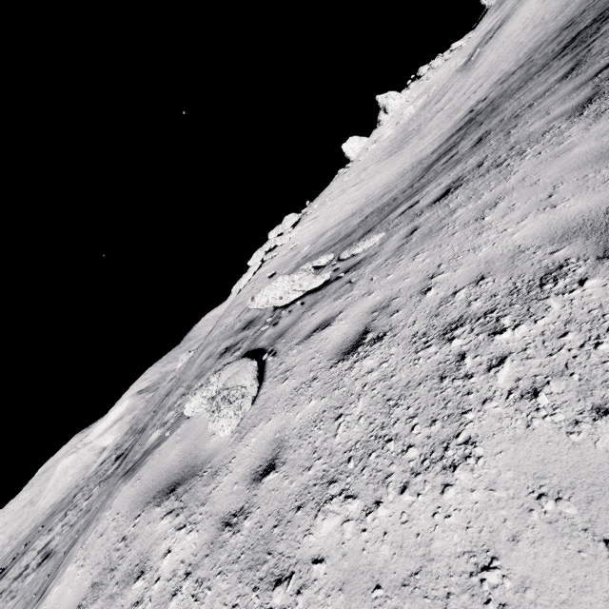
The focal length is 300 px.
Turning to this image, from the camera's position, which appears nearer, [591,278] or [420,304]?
[591,278]

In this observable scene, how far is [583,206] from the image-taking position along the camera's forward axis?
8.07ft

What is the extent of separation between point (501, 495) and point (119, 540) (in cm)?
354

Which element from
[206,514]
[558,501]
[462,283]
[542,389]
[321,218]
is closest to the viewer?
[558,501]

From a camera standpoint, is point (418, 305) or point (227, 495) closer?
point (227, 495)

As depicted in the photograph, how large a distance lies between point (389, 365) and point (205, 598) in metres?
1.87

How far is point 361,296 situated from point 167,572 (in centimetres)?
324

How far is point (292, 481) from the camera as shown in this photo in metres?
2.08

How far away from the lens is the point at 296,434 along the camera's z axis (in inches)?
97.3

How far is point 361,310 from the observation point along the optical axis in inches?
142

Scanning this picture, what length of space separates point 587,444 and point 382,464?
0.93 meters

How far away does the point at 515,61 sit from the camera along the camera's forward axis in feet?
53.7

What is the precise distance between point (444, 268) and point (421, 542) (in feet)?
8.12

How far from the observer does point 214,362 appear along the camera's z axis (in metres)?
8.34

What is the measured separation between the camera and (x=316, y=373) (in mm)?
3080

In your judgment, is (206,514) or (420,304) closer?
(206,514)

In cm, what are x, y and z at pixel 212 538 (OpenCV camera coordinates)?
(-64, 163, 213)

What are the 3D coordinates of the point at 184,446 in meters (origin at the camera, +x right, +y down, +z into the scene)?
(-1.48, 1.74, 3.73)

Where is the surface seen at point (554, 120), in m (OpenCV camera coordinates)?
(4.00, -2.95, 4.88)

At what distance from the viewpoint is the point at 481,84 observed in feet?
63.8

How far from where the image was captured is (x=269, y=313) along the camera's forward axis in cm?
812

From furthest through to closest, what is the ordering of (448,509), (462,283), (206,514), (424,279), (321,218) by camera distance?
(321,218)
(424,279)
(462,283)
(206,514)
(448,509)

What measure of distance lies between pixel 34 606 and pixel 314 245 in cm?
1299
